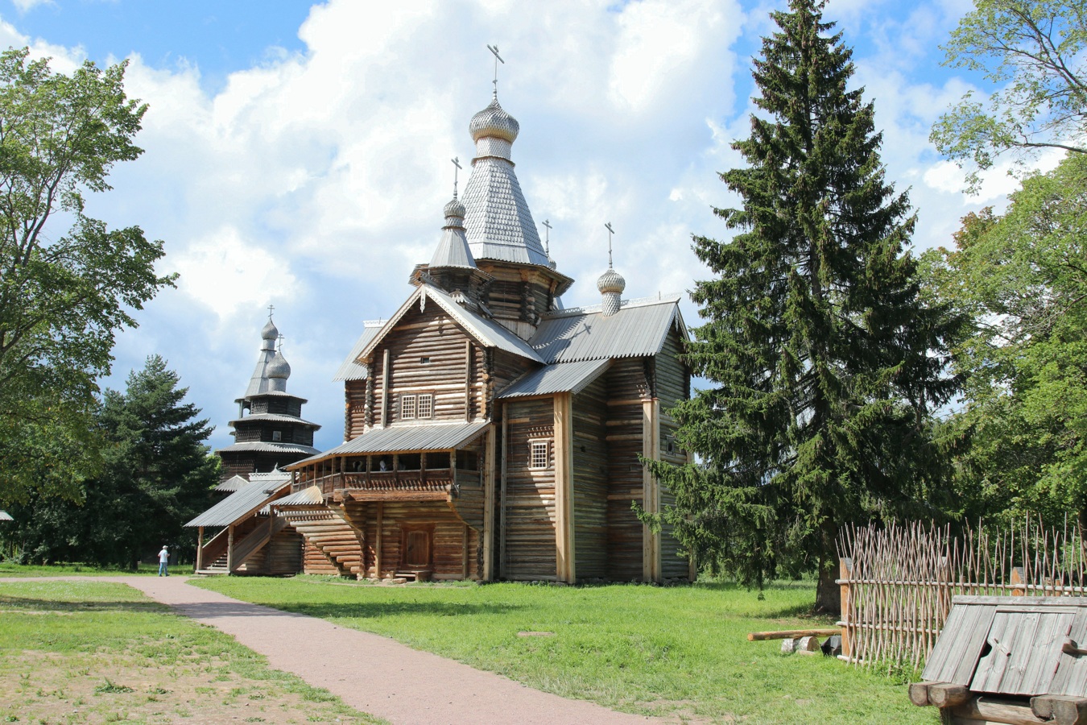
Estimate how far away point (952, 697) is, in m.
7.81
